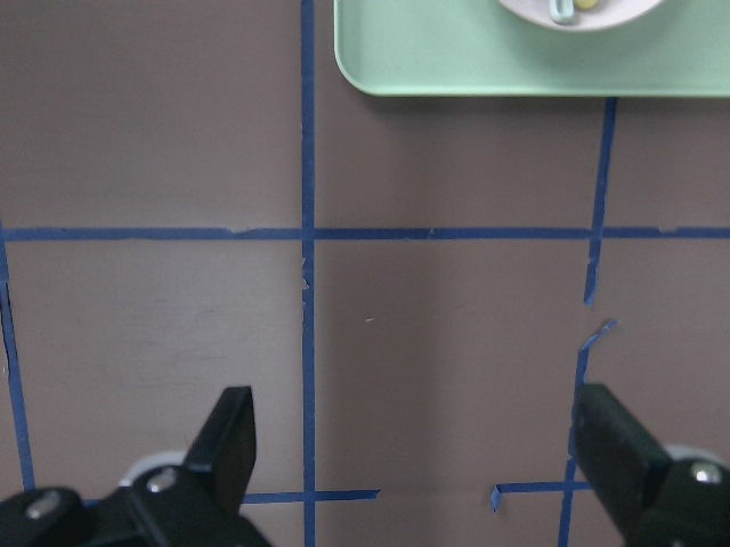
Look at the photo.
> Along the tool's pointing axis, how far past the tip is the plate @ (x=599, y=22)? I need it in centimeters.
27.2
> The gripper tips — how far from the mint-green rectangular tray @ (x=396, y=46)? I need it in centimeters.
32.1
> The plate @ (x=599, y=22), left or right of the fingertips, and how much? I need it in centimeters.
14.6 right
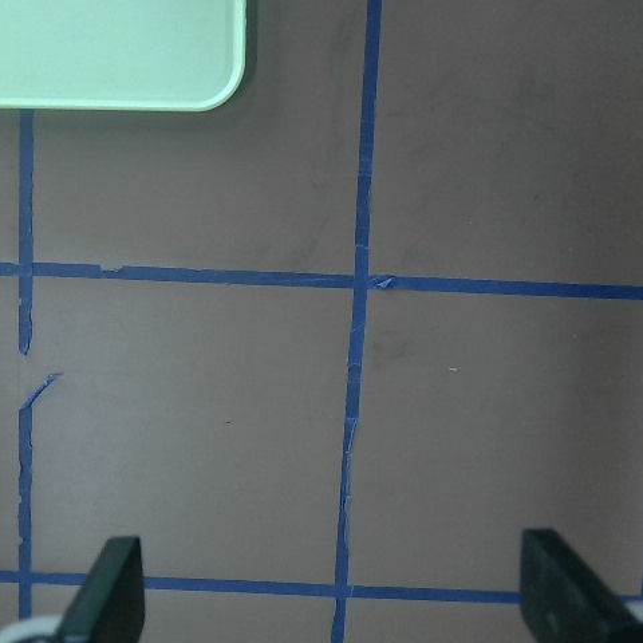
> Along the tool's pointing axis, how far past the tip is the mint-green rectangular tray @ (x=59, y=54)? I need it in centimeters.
29.5
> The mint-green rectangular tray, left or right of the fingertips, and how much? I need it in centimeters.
17.0 left
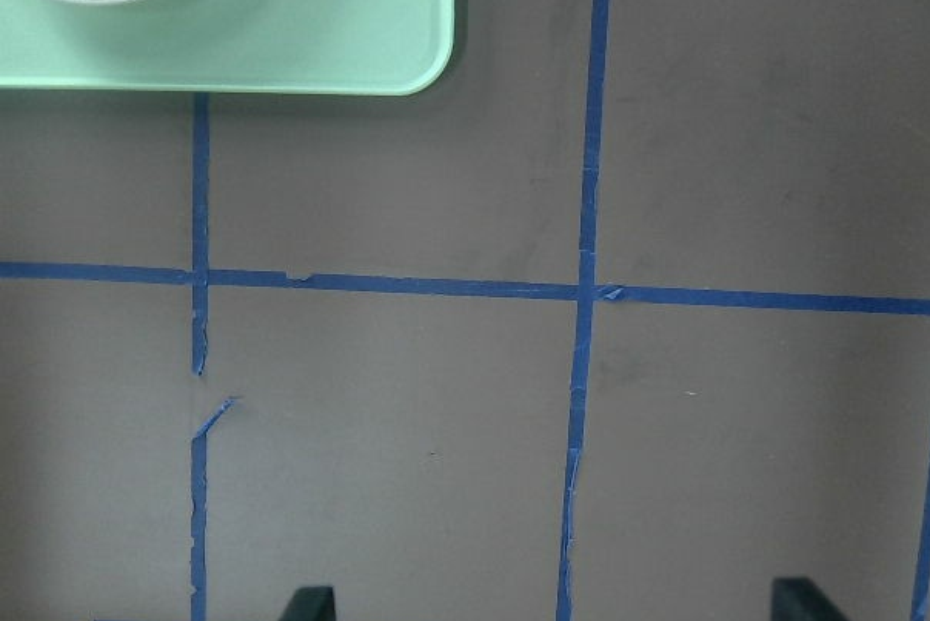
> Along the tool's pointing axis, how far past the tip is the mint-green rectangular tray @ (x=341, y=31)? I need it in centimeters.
29.5
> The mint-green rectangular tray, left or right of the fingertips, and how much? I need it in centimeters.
10.8 left
